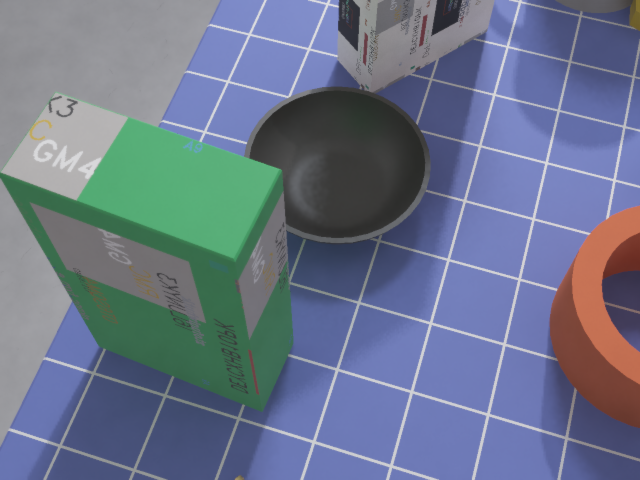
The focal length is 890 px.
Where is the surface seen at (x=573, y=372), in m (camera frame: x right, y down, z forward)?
(0.128, 0.067, 0.448)

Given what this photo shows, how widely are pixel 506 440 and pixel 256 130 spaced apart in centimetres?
21.3

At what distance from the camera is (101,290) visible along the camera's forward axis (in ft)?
1.26

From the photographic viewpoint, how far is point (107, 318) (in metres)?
0.42

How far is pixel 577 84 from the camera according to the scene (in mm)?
549

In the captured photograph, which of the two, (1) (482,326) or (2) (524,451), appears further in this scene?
(1) (482,326)

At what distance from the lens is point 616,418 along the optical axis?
17.56 inches

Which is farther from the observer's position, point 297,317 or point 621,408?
point 297,317

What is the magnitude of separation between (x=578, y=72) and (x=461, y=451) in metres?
0.26

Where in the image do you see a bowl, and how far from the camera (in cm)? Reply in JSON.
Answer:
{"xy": [343, 163], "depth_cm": 51.6}

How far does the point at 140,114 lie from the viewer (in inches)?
61.39

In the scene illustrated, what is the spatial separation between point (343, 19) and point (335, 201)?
10.8 cm

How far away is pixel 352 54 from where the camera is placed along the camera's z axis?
53.4 cm

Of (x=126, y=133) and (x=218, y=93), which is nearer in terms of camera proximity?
(x=126, y=133)

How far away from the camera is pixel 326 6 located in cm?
57.9

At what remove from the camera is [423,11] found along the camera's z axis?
0.51m

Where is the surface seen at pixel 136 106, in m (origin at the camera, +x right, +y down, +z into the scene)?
(-0.324, -0.236, 1.568)

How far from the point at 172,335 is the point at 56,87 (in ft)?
4.25
